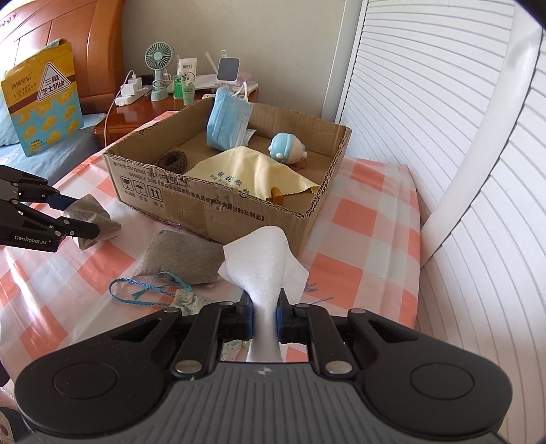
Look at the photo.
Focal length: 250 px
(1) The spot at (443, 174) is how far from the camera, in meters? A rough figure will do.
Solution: 0.33 meters.
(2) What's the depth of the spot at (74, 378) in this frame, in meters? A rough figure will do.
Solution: 0.04 meters.
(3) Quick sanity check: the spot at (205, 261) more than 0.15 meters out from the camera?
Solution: Yes.
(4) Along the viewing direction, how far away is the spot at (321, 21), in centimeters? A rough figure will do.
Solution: 66 centimeters.
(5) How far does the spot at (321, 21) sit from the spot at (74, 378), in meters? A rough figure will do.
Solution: 1.06 meters.
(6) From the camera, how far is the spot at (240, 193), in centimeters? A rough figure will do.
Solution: 21 centimeters.
